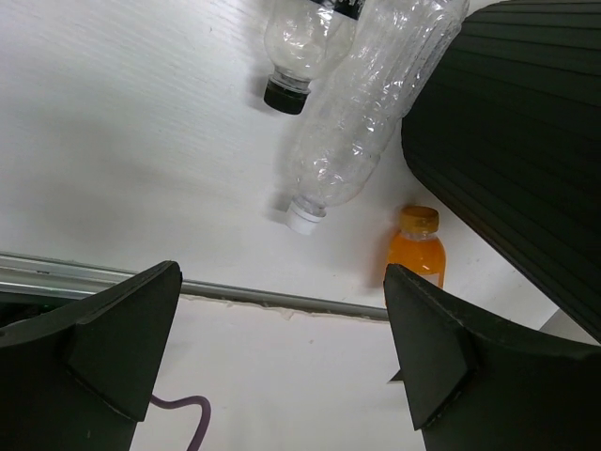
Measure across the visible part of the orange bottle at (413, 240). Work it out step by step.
Actual size ≈ 5.3 cm
Endpoints: (396, 235), (444, 251)
Size in the image = √((444 − 396)² + (251 − 235)²) = 51 px
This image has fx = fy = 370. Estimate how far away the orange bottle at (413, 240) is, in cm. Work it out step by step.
Depth = focal length × actual size ÷ size in the image = 370 × 5.3 ÷ 51 = 38.5 cm
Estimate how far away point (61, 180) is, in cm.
27.0
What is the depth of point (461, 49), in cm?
28.8
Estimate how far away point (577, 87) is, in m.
0.200
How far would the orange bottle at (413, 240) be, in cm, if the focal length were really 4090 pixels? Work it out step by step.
Depth = focal length × actual size ÷ size in the image = 4090 × 5.3 ÷ 51 = 425.0 cm
